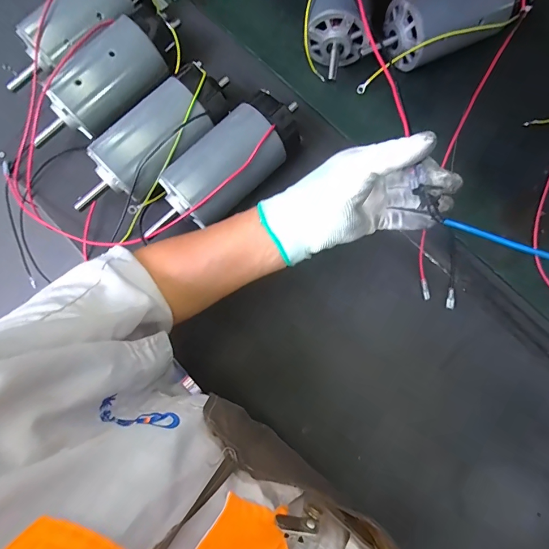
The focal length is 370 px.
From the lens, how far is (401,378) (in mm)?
426

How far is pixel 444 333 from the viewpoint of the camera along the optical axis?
1.387 ft

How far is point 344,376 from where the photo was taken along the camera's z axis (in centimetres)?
43.2

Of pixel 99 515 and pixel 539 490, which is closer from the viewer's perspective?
pixel 99 515

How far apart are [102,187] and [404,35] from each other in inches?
15.90

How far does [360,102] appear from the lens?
485 mm

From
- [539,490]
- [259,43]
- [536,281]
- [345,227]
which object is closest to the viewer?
[345,227]

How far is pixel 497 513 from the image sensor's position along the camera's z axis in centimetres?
39.0

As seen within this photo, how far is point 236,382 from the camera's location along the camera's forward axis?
1.330ft

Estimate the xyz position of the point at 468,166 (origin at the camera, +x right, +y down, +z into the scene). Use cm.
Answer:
(23.8, -13.2, 45.1)

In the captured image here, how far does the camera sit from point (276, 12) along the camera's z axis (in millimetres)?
510

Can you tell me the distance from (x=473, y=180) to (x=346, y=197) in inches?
9.53

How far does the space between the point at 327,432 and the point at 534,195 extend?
0.38 metres

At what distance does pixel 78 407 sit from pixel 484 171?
485mm

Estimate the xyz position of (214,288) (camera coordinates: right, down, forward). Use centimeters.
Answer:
(-5.6, 1.3, 34.4)

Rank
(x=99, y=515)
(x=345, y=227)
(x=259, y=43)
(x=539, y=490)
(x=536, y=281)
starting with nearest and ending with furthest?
(x=99, y=515), (x=345, y=227), (x=539, y=490), (x=536, y=281), (x=259, y=43)

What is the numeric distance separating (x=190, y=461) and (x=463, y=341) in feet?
1.09

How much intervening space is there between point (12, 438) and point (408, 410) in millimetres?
375

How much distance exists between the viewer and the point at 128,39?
1.383 ft

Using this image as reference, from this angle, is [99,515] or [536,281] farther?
[536,281]

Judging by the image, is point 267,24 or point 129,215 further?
point 267,24

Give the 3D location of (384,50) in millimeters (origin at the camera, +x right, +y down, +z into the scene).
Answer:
(140, -285, 469)

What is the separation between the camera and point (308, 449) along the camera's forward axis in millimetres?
408
